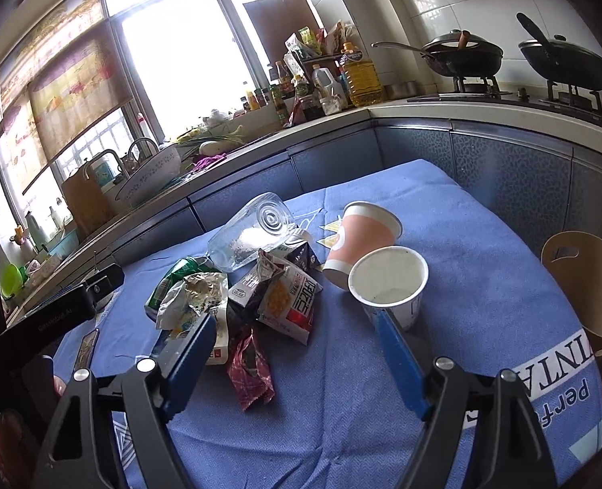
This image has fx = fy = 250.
From where the picture was taken, point (190, 226) is about 80.5 centimeters away.
Point (488, 200) has a depth from the camera of 53.6 centimeters.
Of point (433, 153) and point (345, 436), the shallower in depth is point (345, 436).
Checking point (186, 345) against point (295, 55), the farther from the camera turns out to be point (295, 55).
In the real scene, point (295, 55) and point (262, 76) are separated by 26.4 centimeters, point to point.
From point (488, 200) to point (433, 153) it is 23.5 centimeters.
Looking through the camera, point (262, 76) is about 118.4 centimeters away.
